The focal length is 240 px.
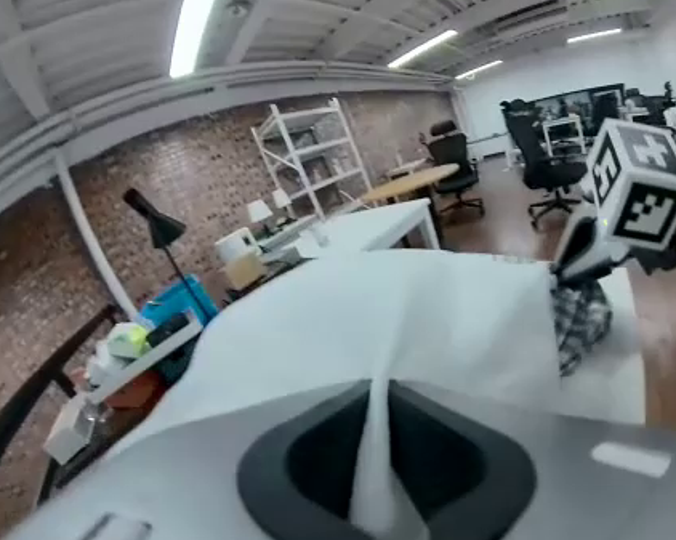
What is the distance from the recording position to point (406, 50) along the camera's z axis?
10.533 feet

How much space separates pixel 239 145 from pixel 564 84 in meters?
6.60

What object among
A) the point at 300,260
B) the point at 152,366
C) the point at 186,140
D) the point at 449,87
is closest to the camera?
the point at 152,366

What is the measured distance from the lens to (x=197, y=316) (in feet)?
2.91

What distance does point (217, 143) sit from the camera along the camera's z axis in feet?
8.31

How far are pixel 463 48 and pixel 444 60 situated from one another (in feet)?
1.77

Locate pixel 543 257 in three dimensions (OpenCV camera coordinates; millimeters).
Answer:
(1529, -88, 1428)

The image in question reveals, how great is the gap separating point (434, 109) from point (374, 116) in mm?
2440

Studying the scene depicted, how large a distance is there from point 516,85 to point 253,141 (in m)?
5.84

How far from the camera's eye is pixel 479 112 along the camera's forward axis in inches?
186.94

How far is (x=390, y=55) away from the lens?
3.44 metres

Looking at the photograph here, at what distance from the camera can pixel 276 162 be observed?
2.90 m

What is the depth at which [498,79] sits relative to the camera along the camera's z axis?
3.97 meters

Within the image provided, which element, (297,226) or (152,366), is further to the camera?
(297,226)

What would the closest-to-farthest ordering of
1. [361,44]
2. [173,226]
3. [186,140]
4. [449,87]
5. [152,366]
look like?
[152,366], [173,226], [186,140], [361,44], [449,87]

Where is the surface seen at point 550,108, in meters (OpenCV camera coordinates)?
(4.762, -3.762, 3.620)

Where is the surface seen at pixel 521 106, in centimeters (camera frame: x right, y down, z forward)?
(173.5, -160.4, 165.9)

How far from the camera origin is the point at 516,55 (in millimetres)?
3360

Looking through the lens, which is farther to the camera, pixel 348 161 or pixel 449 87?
pixel 449 87

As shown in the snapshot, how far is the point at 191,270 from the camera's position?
2.47 meters

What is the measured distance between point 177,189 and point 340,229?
7.086ft

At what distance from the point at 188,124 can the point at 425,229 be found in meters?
2.86

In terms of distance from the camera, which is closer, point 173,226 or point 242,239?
point 173,226
